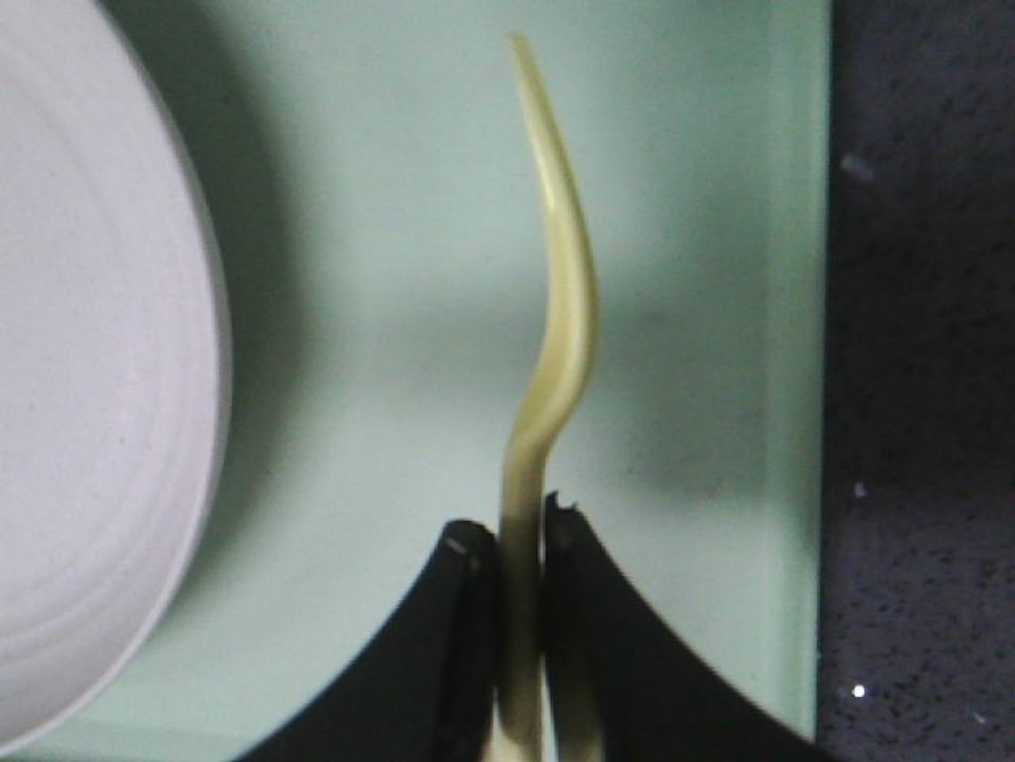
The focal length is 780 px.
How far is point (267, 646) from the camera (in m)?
0.20
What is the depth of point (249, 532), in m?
0.20
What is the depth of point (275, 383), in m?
0.19
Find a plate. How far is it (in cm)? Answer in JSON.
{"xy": [114, 384], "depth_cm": 19.4}
